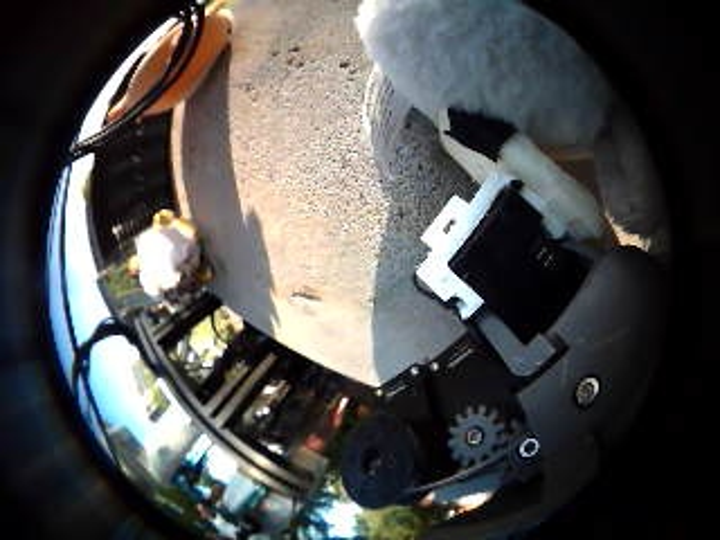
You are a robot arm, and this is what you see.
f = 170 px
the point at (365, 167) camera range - 8 cm
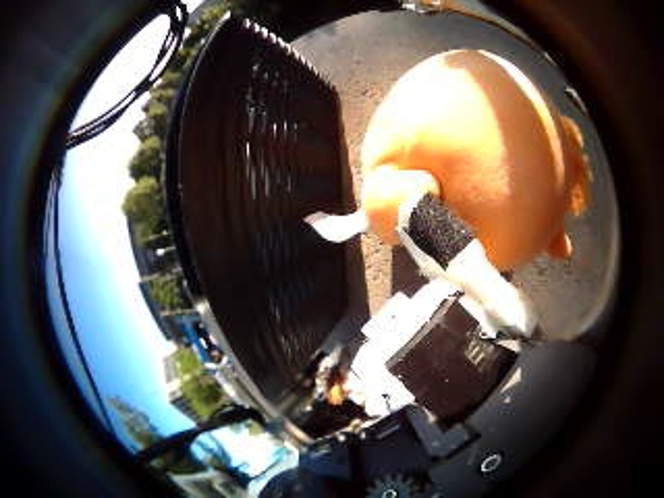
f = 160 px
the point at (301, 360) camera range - 13 cm
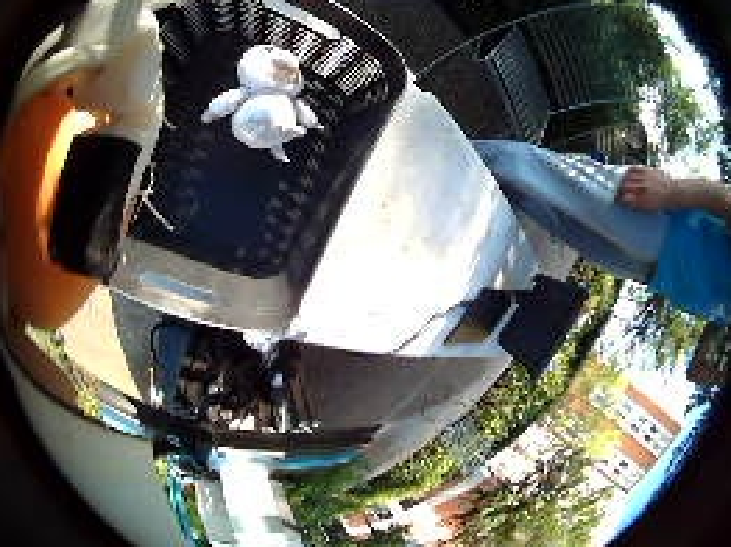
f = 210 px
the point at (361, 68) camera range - 19 cm
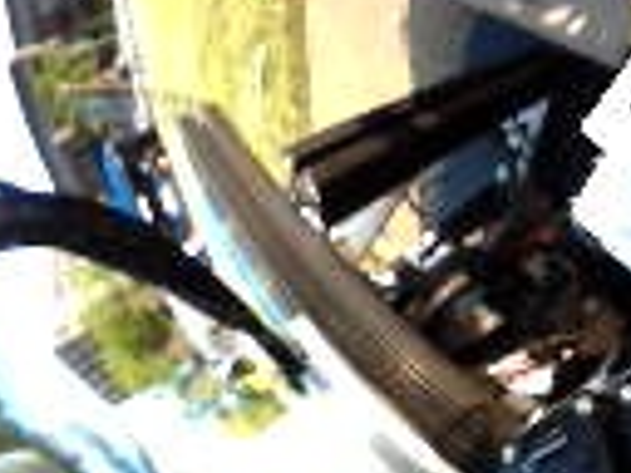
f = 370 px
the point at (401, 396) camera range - 20 cm
